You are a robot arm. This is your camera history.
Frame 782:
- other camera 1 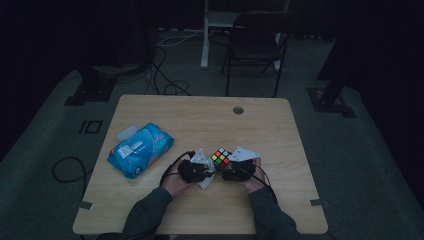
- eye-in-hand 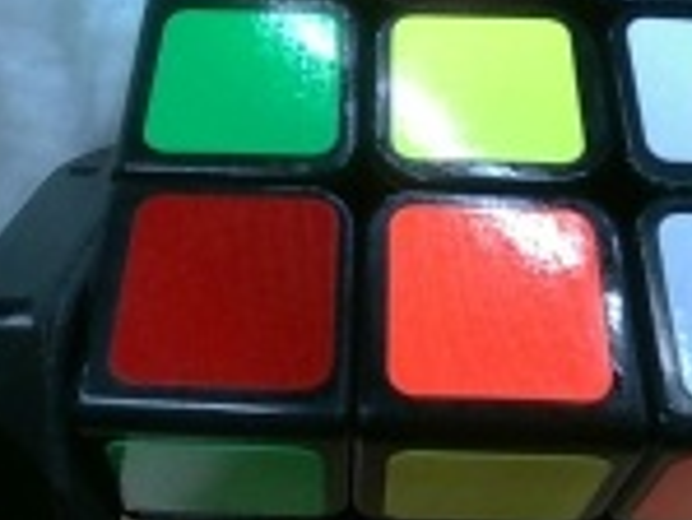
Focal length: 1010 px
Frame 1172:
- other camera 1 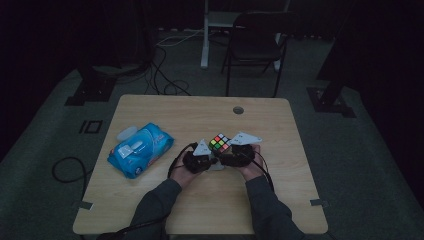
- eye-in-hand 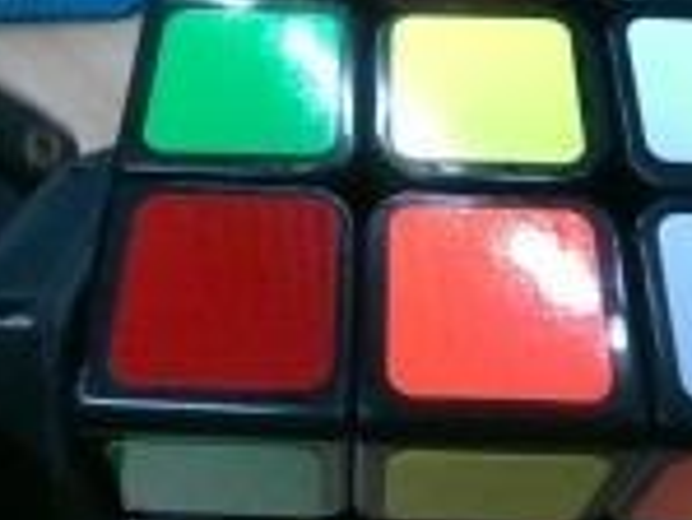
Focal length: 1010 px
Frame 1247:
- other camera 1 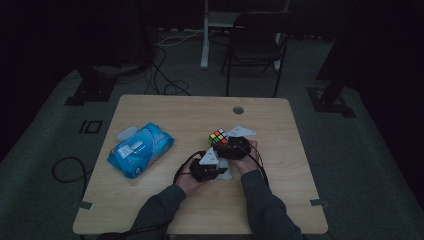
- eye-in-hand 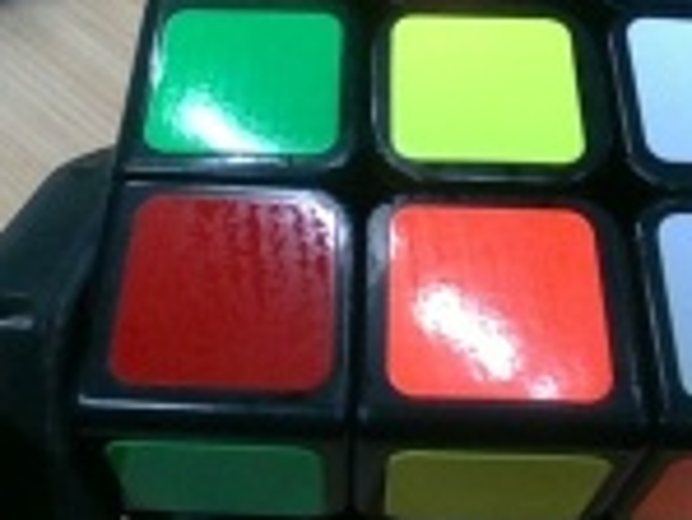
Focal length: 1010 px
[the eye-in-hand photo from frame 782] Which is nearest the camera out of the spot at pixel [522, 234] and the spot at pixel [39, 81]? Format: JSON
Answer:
{"result": "spot at pixel [522, 234]"}
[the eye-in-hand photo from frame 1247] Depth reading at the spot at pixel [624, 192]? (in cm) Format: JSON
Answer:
{"result_cm": 6.7}
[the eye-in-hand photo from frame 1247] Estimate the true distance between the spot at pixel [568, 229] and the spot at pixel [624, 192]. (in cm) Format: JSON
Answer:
{"result_cm": 0.5}
